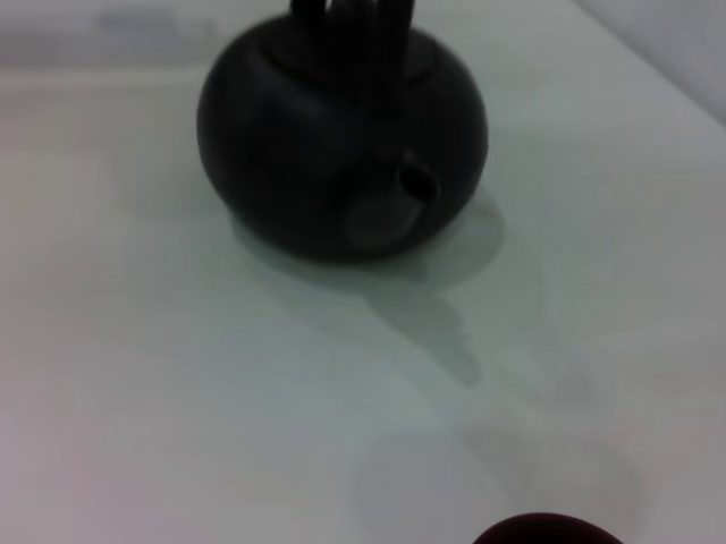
**how far is the teapot at (340, 146) from the point at (253, 232) in real life
Reply in plain English.**
The Euclidean distance from the point at (253, 232) to the teapot at (340, 146) measures 8.8 cm.

**Calculate the distance from the point at (58, 121) to the point at (180, 239). Reply in plain English.**
The direct distance between the point at (58, 121) and the point at (180, 239) works out to 12.2 cm.

**What's the distance from my viewpoint to the teapot at (340, 146)? Reply in plain English.**
The estimated depth of the teapot at (340, 146) from the camera is 25.9 cm.

**what depth is the point at (663, 296) at
Reply in plain English.**
The estimated depth of the point at (663, 296) from the camera is 32.7 cm.

**Tell me if the point at (387, 71) is farther away than the point at (253, 232). (yes/no)**
No

